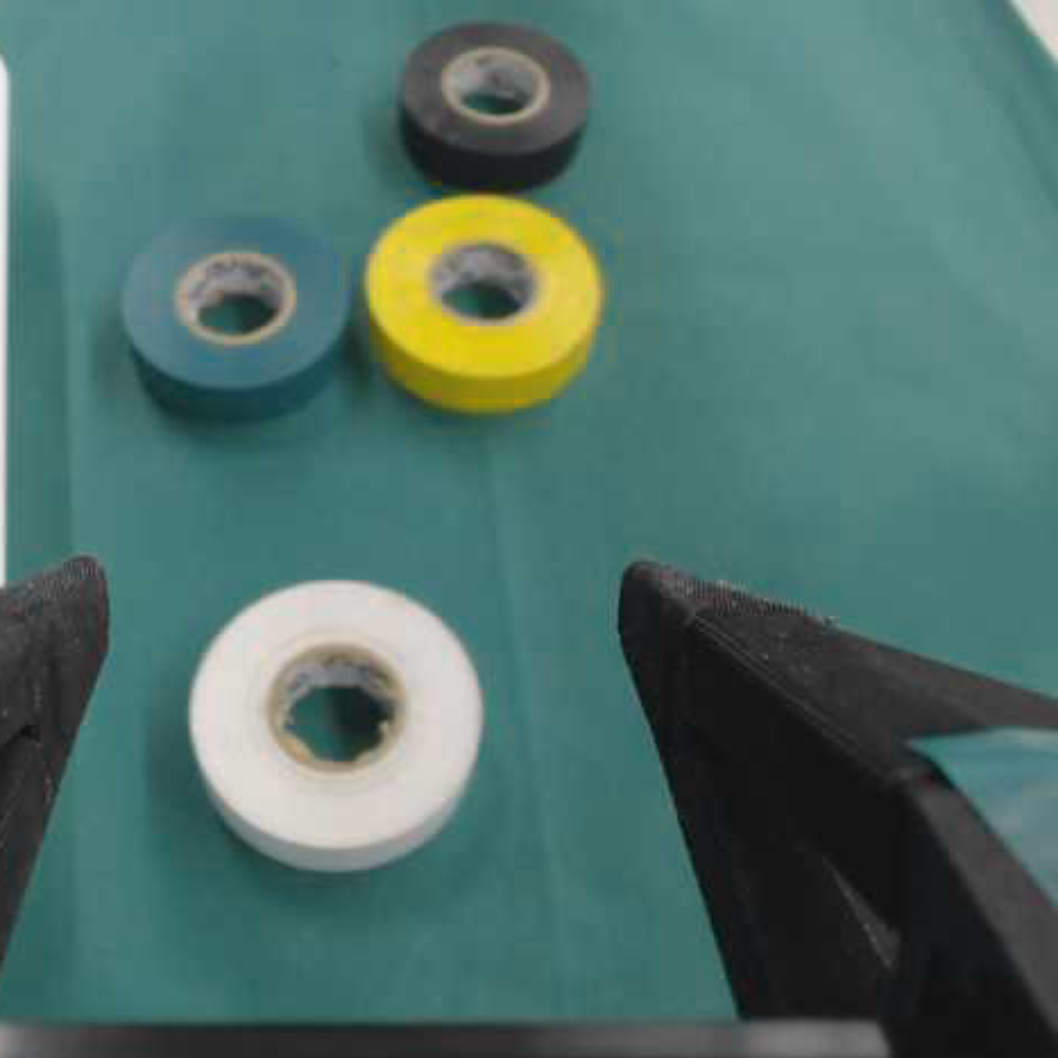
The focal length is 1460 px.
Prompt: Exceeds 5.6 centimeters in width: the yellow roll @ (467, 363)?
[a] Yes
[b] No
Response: [a] Yes

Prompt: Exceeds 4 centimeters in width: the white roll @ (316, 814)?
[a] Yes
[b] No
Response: [a] Yes

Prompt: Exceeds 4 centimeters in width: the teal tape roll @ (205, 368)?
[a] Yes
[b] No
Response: [a] Yes

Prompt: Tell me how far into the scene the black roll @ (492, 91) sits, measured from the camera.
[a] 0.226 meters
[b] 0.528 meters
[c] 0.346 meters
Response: [b] 0.528 meters

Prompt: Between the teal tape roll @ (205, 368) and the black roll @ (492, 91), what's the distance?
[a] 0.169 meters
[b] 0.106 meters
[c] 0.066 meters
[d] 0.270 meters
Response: [a] 0.169 meters

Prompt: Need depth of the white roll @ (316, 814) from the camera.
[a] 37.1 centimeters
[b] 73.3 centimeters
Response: [a] 37.1 centimeters

